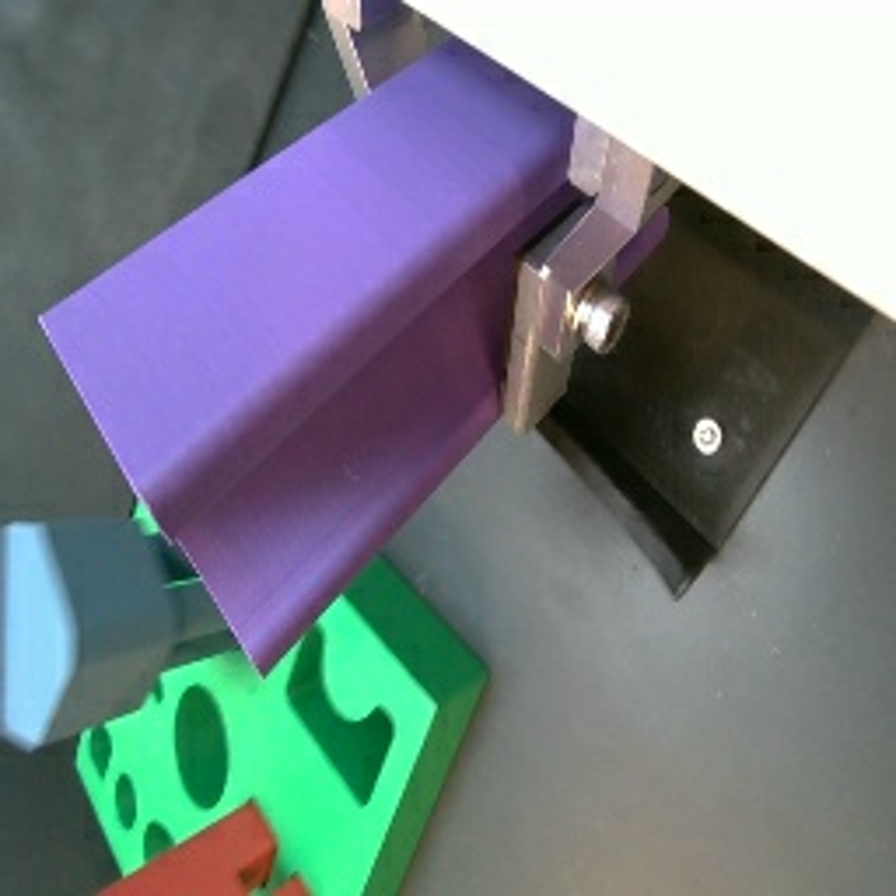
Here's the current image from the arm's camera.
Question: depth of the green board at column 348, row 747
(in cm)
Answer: 27.2 centimeters

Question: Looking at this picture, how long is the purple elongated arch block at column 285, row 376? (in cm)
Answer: 9.7 centimeters

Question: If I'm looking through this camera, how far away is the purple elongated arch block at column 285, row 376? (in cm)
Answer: 8.8 centimeters

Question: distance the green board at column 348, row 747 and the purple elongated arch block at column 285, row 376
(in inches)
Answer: 8.7 inches

